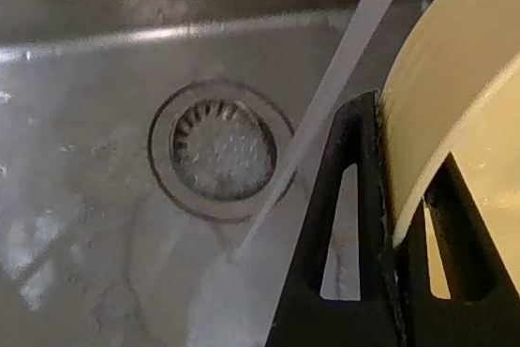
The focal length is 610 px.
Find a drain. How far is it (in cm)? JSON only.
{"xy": [220, 129], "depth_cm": 48.4}
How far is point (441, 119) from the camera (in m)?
0.095
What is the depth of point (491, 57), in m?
0.091
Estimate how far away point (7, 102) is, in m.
0.434
